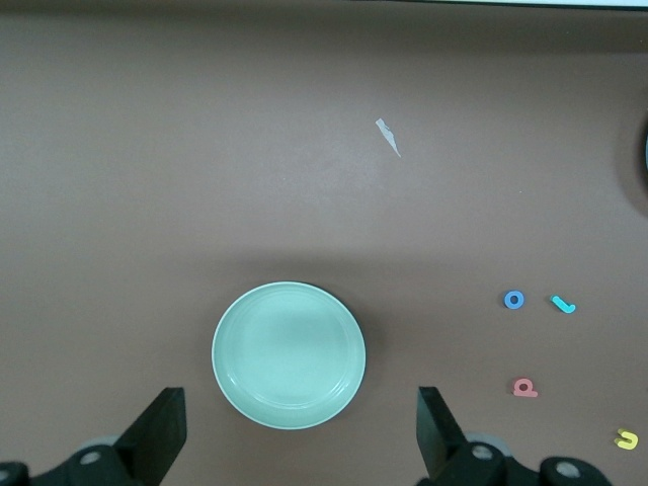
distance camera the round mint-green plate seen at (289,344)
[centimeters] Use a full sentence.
Measured from the camera, the round mint-green plate seen at (289,344) is 52.2 centimeters away.
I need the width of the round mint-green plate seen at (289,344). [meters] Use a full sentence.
To fit around the round mint-green plate seen at (289,344), the fingers should spread 0.197 meters.
